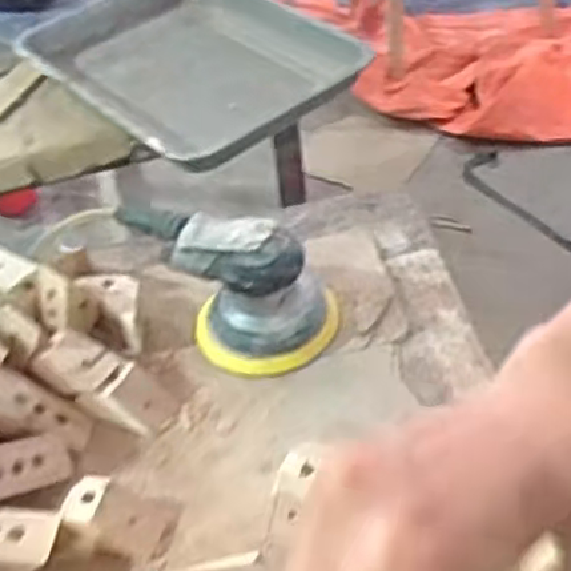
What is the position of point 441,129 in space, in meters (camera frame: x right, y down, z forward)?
(0.428, -0.428, 2.405)

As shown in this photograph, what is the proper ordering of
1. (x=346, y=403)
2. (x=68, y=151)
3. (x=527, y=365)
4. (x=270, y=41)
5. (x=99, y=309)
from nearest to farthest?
(x=527, y=365) < (x=346, y=403) < (x=99, y=309) < (x=68, y=151) < (x=270, y=41)

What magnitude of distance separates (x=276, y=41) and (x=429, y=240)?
18.46 inches

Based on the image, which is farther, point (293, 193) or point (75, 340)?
point (293, 193)

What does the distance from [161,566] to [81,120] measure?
2.256 feet

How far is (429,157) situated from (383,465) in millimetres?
2195

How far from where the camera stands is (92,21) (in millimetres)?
1230

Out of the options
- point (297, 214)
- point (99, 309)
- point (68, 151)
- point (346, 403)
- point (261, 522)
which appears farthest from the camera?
point (68, 151)

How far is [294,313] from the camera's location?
28.29 inches

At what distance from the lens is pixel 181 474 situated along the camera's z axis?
665 millimetres

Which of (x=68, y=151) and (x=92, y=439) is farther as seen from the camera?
(x=68, y=151)

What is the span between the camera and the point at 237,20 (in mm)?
1222

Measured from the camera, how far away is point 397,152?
2359 millimetres

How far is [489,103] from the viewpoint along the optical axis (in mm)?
2423

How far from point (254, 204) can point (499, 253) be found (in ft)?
2.289

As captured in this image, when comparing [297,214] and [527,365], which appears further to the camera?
[297,214]

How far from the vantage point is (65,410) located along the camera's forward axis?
27.41 inches

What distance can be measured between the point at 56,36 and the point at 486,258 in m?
1.186

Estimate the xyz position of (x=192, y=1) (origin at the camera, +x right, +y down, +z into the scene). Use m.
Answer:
(-0.133, -0.408, 1.277)

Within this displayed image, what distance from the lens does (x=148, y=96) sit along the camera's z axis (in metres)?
1.149

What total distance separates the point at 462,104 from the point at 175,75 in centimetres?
143.7

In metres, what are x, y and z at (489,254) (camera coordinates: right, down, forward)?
(0.481, -0.072, 2.061)

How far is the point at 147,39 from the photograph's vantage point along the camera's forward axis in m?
1.241
